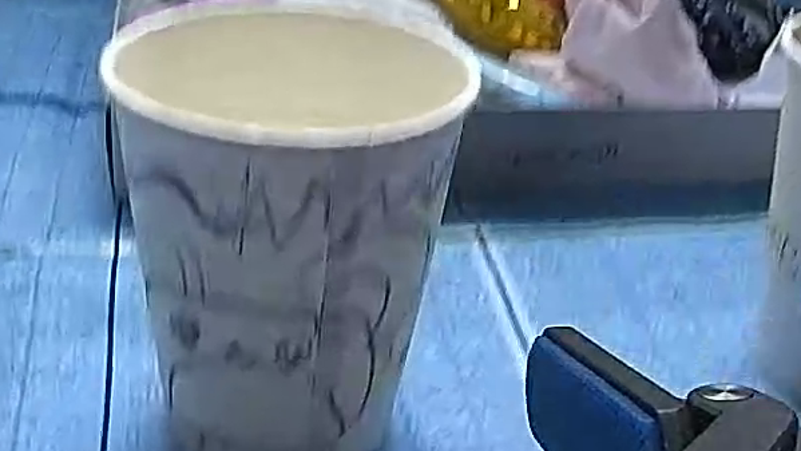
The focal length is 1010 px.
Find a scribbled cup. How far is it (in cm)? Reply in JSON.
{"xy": [288, 237], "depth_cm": 18.0}
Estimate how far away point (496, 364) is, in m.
0.25
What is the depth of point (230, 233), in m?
0.18
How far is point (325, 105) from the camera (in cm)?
23.2
